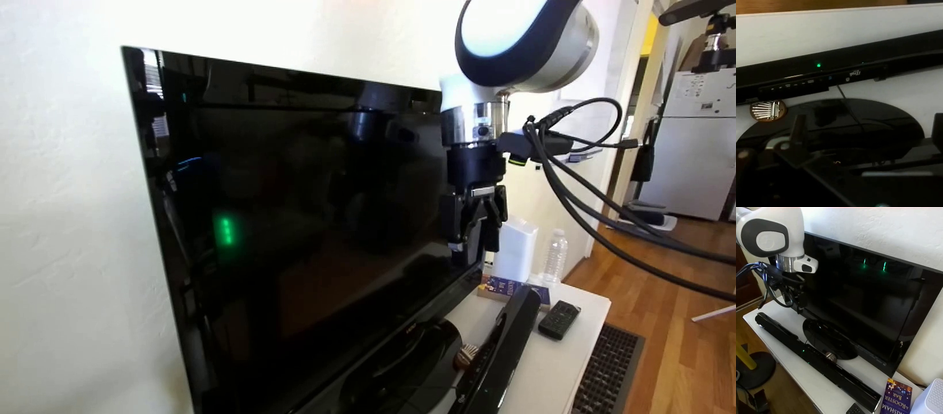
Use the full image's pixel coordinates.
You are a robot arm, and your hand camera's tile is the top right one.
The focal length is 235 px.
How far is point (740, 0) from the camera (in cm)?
103.4
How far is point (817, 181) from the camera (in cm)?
8.6
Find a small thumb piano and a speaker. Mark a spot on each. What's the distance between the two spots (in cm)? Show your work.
Small thumb piano: at (768, 110), depth ~ 44.8 cm
Speaker: at (749, 76), depth ~ 40.6 cm
Offset in the image plane ~ 6.7 cm
Depth offset = 44.8 - 40.6 = 4.2 cm
Total distance = sqrt(offset in the image plane**2 + depth offset**2) = sqrt(6.7**2 + 4.2**2) = 7.9 cm
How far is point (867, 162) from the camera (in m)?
0.40
